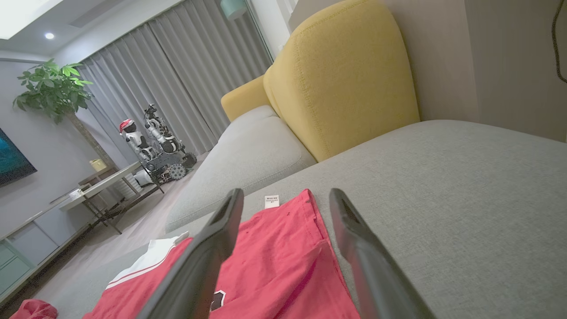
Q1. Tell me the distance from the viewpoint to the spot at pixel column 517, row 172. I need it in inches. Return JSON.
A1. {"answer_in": 9.7}

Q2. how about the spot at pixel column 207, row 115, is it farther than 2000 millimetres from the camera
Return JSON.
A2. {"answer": true}

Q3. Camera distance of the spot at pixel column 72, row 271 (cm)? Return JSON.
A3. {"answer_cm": 169.8}

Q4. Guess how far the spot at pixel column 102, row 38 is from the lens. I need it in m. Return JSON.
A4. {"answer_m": 3.076}

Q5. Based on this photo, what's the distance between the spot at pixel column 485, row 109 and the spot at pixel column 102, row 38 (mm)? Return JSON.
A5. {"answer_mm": 4495}

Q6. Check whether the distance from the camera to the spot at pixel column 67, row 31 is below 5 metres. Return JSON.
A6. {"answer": true}

